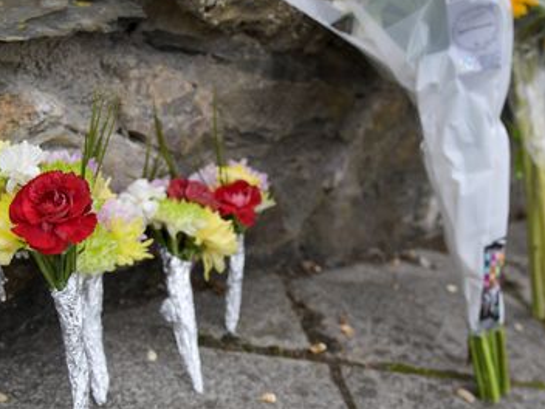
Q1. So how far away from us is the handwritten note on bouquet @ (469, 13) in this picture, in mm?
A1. 707 millimetres from the camera.

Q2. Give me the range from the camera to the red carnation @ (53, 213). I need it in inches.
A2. Approximately 19.2 inches.

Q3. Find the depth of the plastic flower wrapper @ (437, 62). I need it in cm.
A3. About 70.7 centimetres from the camera.

